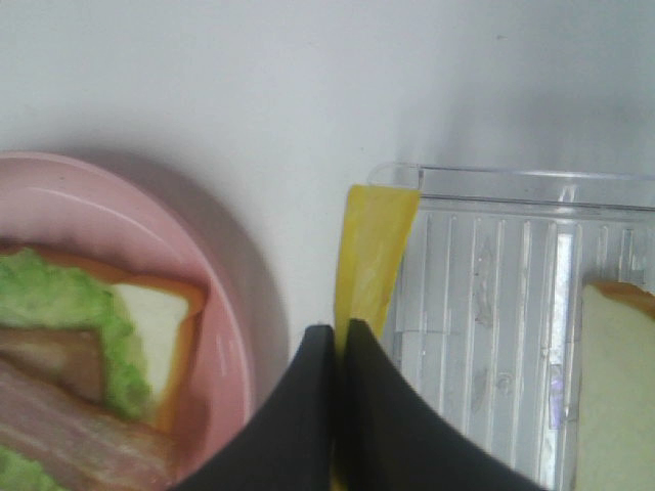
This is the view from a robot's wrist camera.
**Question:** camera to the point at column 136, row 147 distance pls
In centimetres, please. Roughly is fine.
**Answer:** Around 25cm

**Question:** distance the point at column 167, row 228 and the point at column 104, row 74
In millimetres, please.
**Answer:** Around 79mm

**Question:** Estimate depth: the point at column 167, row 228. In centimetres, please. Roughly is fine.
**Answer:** Around 24cm

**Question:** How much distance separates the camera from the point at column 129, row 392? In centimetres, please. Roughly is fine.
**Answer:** Around 23cm

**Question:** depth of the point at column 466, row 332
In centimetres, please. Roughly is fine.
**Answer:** Around 23cm

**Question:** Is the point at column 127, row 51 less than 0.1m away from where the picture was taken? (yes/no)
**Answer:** No

